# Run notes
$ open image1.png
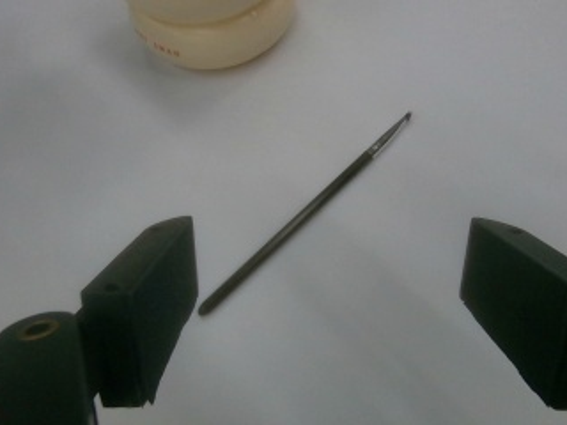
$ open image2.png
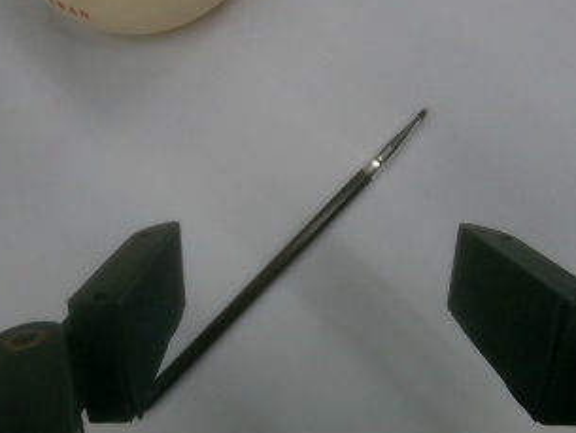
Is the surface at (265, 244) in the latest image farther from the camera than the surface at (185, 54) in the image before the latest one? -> no
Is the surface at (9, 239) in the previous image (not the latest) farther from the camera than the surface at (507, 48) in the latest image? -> yes
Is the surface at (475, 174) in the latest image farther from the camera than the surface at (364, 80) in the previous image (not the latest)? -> no
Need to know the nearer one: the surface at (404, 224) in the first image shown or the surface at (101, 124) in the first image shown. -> the surface at (404, 224) in the first image shown
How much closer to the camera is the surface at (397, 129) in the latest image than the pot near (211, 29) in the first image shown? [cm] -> 4.5cm
